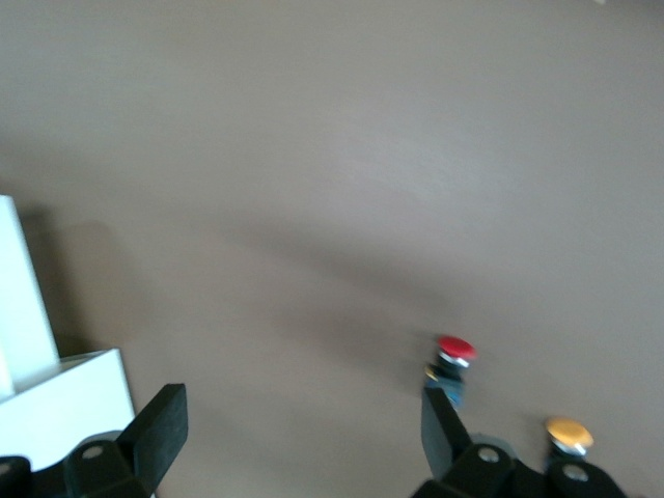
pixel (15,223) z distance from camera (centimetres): 44.9
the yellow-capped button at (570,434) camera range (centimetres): 42.3
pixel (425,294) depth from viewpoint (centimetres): 45.3
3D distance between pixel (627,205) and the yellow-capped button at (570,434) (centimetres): 24.7
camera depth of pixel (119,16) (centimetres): 47.0
